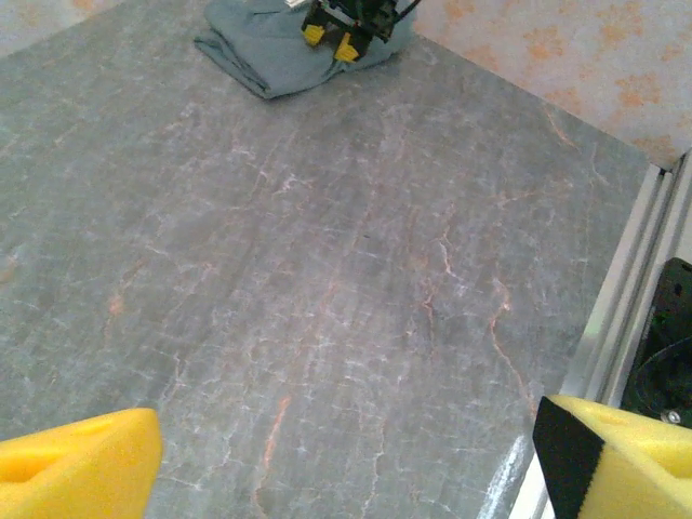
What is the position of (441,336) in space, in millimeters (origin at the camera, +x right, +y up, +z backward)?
(92, -70, -389)

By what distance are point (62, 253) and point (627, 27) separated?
69.5cm

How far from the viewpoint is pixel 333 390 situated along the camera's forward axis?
35.2 cm

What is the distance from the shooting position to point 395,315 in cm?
39.3

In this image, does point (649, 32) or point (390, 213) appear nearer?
point (390, 213)

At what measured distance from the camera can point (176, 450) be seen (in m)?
0.314

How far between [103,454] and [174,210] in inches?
14.79

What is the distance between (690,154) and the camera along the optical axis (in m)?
0.576

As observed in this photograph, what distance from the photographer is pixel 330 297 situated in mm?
394

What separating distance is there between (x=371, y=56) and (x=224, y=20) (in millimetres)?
198

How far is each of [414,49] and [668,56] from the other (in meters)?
0.319

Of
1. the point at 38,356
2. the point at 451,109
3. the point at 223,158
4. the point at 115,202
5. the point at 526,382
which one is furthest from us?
the point at 451,109

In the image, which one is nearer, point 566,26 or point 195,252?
point 195,252

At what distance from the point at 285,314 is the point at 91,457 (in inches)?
12.19

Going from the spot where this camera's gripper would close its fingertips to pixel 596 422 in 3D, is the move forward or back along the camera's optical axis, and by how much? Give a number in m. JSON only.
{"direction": "back", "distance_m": 0.018}

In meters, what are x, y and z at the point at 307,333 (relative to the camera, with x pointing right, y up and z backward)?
(-0.029, -0.064, -0.374)

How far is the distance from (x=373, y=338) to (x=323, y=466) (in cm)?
11.2

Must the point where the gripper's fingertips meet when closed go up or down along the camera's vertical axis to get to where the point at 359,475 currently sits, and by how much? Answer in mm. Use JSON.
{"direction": "down", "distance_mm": 129}

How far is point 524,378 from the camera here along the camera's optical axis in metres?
0.380

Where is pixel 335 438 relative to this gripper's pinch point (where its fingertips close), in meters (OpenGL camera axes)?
(-0.005, -0.105, -0.239)

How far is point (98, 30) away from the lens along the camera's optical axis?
1.768ft

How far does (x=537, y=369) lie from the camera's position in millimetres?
386

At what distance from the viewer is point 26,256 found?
1.228 ft

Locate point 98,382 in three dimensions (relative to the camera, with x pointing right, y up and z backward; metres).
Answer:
(-0.189, -0.095, -0.330)

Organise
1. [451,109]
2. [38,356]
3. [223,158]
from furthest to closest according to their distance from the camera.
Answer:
[451,109] > [223,158] > [38,356]

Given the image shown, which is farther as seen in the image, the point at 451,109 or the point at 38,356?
the point at 451,109

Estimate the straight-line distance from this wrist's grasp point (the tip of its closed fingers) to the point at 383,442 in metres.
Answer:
0.269
